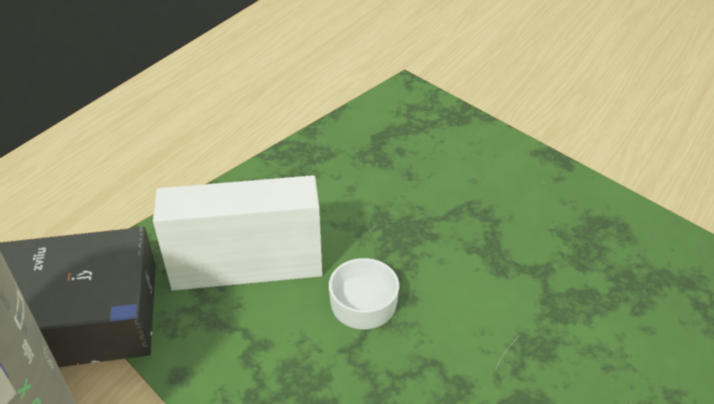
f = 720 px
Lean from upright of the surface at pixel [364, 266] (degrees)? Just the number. 1
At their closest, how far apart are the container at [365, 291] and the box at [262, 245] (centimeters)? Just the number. 1.0
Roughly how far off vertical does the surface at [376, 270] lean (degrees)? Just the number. 2
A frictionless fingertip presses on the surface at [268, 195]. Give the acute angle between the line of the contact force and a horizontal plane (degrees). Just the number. 90
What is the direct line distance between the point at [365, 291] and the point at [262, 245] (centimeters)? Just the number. 5.6
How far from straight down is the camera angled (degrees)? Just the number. 47
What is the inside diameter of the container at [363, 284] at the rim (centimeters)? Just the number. 3.1
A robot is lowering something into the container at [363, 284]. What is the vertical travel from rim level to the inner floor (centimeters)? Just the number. 1.2
